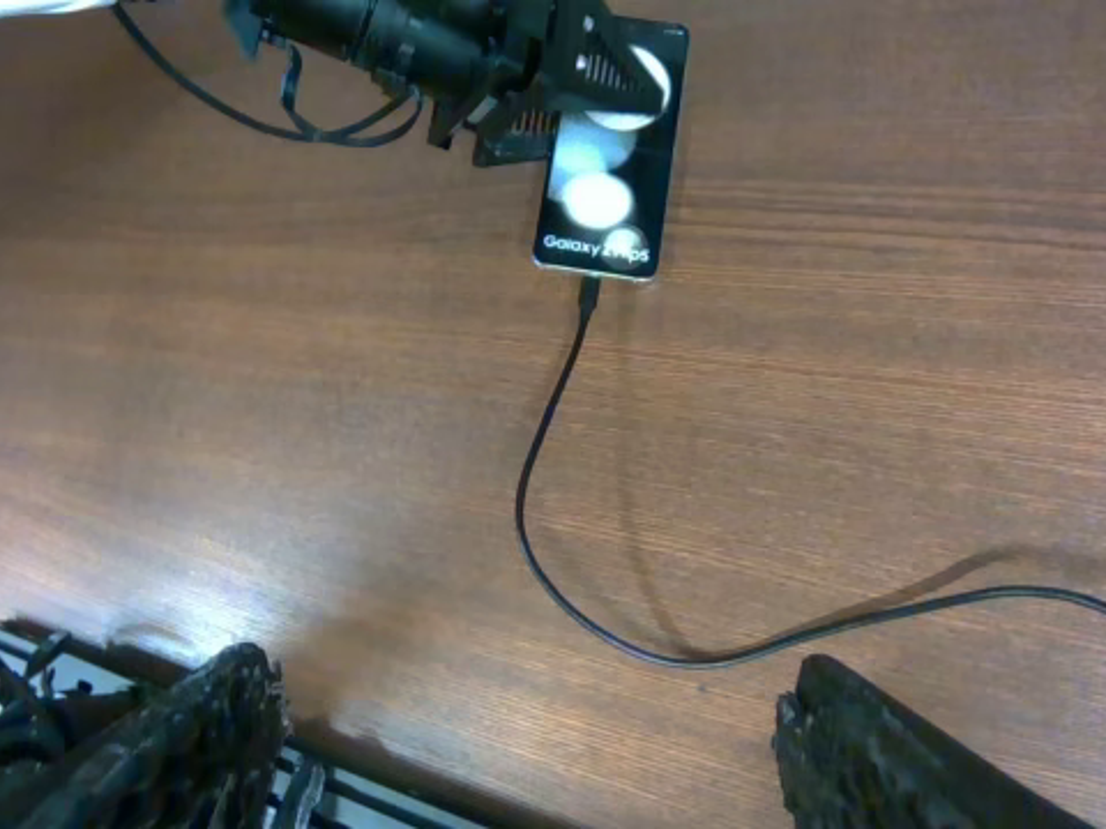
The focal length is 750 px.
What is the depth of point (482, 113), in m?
0.38
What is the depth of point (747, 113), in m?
0.43
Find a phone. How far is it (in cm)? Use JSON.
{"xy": [602, 215], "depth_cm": 43.6}
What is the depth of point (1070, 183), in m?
0.35
